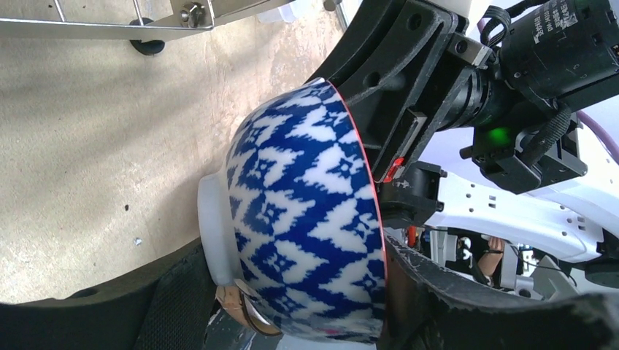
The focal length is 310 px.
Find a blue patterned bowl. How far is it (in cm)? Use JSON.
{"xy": [308, 229], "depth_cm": 9.2}
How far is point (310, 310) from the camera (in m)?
0.099
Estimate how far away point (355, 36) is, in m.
0.169
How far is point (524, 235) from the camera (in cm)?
37.9
